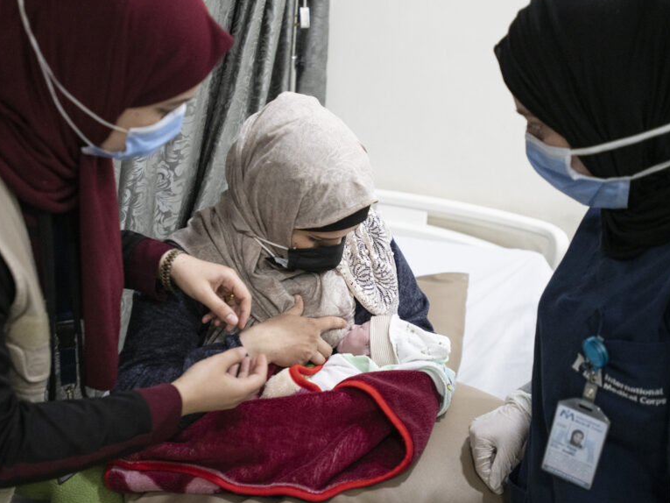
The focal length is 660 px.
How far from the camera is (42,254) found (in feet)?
3.30

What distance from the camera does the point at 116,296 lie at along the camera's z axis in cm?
120

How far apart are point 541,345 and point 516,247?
208cm

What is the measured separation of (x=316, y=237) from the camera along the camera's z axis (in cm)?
161

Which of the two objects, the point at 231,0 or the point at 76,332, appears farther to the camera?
the point at 231,0

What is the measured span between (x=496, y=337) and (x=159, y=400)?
146cm

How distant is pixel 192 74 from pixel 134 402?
509 millimetres

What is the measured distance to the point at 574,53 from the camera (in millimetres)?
1038

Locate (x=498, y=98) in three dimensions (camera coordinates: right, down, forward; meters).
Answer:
(0.76, -0.71, 3.09)

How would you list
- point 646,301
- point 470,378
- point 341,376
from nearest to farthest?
point 646,301, point 341,376, point 470,378

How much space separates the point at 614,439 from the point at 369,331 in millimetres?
679

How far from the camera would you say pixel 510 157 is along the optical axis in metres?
3.19

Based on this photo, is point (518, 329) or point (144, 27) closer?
point (144, 27)

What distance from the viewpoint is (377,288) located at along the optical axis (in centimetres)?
182

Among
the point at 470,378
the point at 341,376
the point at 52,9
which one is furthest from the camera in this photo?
the point at 470,378

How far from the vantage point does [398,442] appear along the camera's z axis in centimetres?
144

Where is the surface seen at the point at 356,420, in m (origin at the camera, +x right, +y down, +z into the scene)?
(0.04, 0.35, 1.38)

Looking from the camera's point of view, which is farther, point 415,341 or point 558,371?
point 415,341

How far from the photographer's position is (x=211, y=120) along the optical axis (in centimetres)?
232

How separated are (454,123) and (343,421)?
212 cm

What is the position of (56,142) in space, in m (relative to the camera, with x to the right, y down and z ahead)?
(-0.41, -0.16, 0.96)

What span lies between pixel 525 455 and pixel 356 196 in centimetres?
67

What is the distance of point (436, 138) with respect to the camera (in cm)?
322
